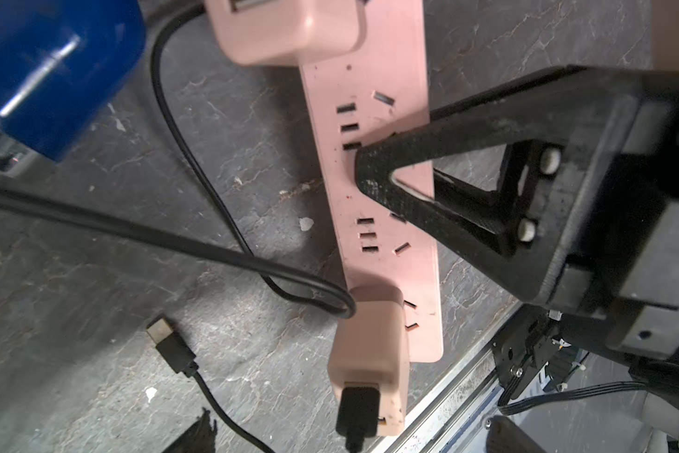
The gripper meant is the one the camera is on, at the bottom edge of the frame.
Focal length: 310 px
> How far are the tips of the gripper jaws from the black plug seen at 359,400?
1.5 centimeters.
